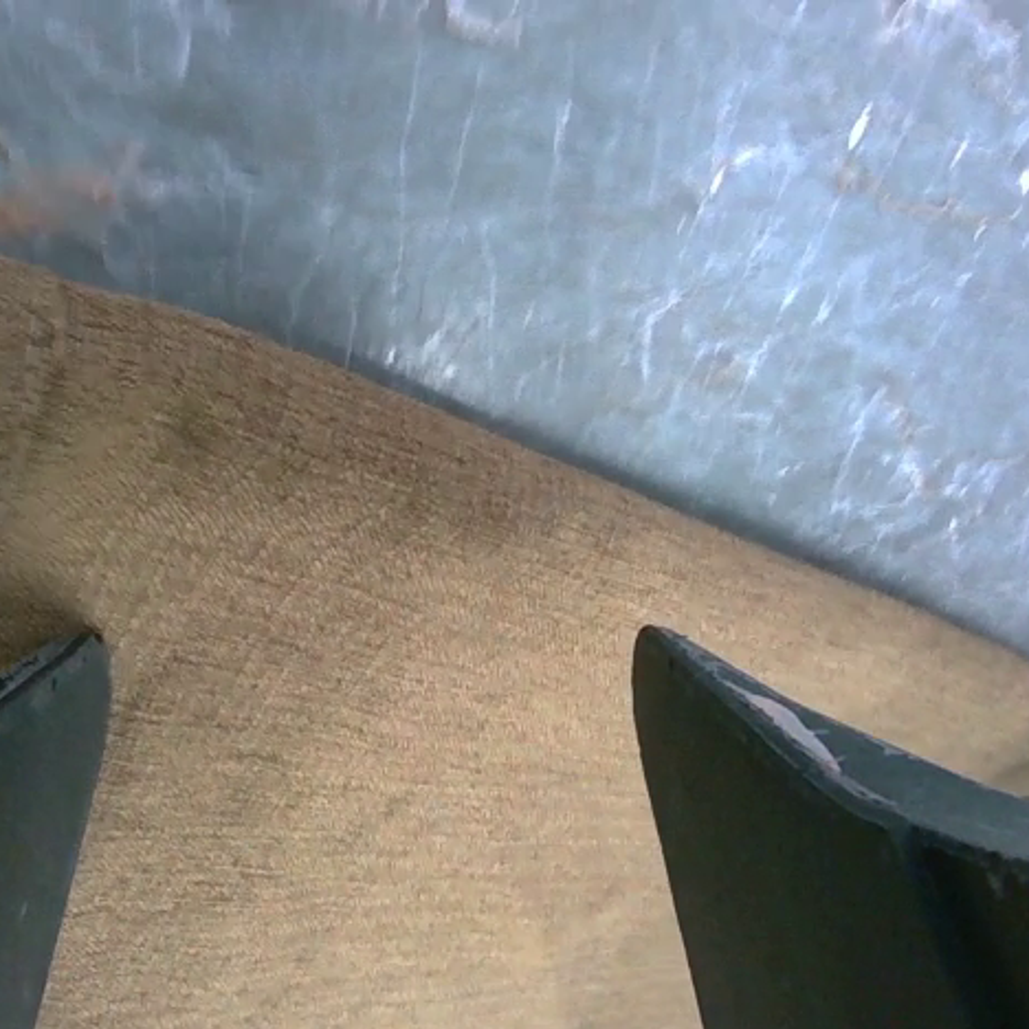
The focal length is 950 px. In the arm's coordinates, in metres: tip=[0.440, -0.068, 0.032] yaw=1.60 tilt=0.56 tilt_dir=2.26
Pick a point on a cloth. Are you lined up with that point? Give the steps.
Cloth: at (366, 588)
Where the gripper would land: (320, 593)
Error right in the image ≈ 0.008 m
Error up in the image ≈ -0.001 m
Image right, in the arm's axes = (cos(yaw), sin(yaw)) = (cos(1.60), sin(1.60)) = (-0.029, 1.000)
Image up, in the arm's axes = (-sin(yaw), cos(yaw)) = (-1.000, -0.029)
Move = error right × image right + error up × image up = 0.008 × (-0.029, 1.000) + (-0.001) × (-1.000, -0.029) = (0.001, 0.008) m
Goal = tip + move = (0.440, -0.068) + (0.001, 0.008) = (0.441, -0.060) m
Distance to move = √(0.001² + 0.008²) = 0.008 m
Lined up (within 0.02 m)? 0.008 < 0.02, so yes
